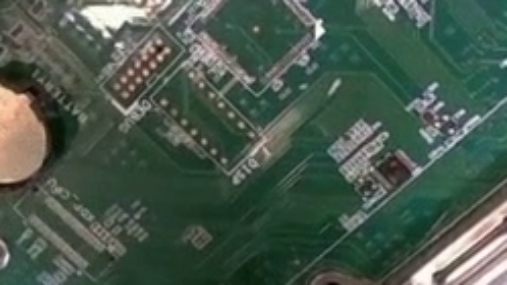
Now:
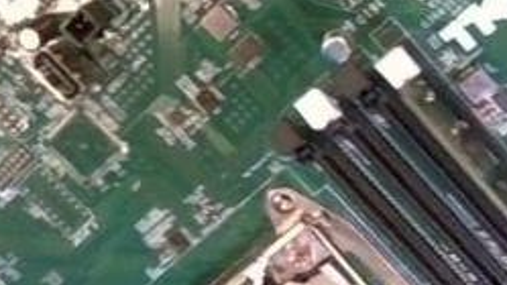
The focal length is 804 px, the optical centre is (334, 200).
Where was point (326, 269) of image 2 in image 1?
out of view
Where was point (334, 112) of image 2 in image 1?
out of view
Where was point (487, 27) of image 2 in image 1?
out of view
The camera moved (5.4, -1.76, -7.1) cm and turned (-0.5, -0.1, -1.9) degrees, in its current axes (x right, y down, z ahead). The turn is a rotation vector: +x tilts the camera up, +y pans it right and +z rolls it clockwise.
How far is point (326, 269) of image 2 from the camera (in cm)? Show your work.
In image 1: out of view, so can't triangulate
Depth by eye ≈ 21.0 cm
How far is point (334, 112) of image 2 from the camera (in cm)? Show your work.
In image 1: out of view, so can't triangulate
Depth by eye ≈ 18.2 cm
